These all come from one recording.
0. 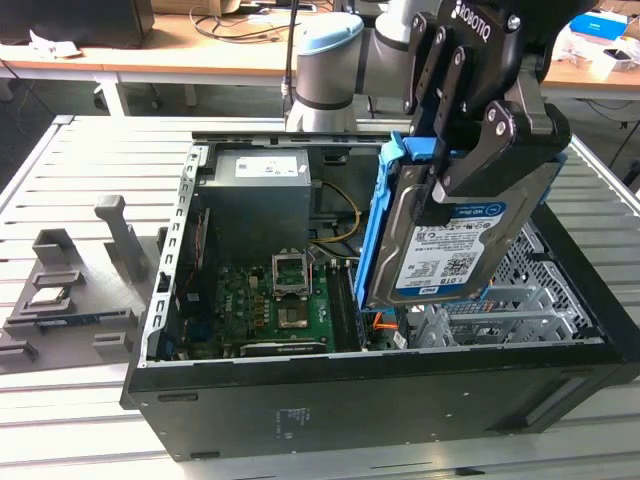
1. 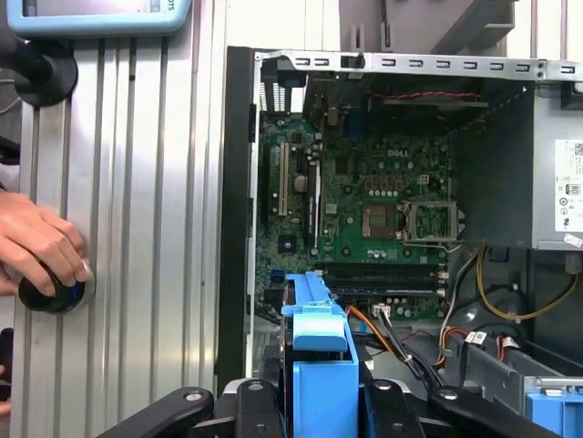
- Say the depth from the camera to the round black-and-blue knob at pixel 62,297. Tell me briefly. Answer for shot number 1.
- Estimated at 40.8 cm.
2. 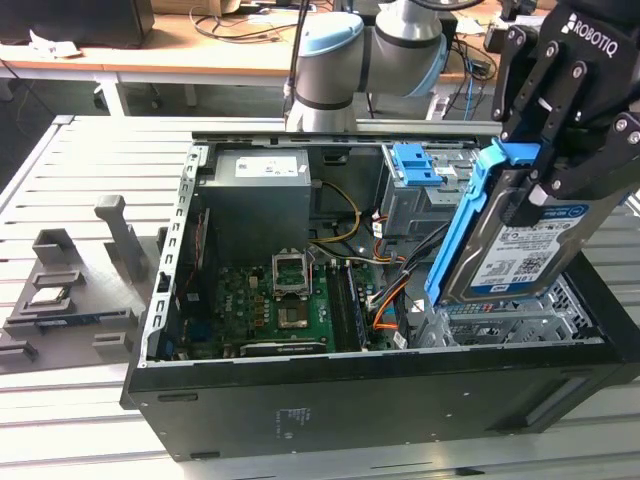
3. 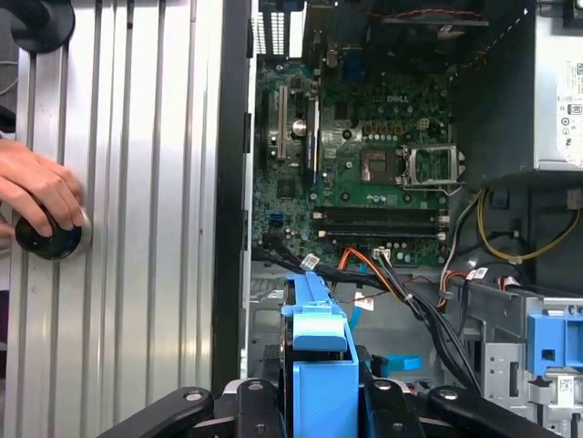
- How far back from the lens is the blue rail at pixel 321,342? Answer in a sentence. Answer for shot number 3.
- I'd say 11.8 cm.
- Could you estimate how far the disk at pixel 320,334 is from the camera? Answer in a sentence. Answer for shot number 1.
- Its depth is about 12.1 cm.
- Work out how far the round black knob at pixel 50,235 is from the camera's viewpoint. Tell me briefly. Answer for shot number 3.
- Close to 39.5 cm.
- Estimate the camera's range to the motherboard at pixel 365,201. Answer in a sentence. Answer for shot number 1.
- The camera is 44.0 cm from the motherboard at pixel 365,201.
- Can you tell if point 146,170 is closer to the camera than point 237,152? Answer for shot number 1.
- Nope.
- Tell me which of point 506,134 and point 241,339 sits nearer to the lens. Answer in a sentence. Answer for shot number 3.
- It looks like point 241,339 is nearer.
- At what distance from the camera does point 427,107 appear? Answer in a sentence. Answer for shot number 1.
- That's 30.8 cm.
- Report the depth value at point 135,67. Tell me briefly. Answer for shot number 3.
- Close to 45.3 cm.
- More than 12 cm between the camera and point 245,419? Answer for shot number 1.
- Nope.
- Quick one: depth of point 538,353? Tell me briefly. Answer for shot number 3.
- Roughly 28.2 cm from the viewpoint.
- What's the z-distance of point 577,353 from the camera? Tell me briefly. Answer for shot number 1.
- 35.7 cm.
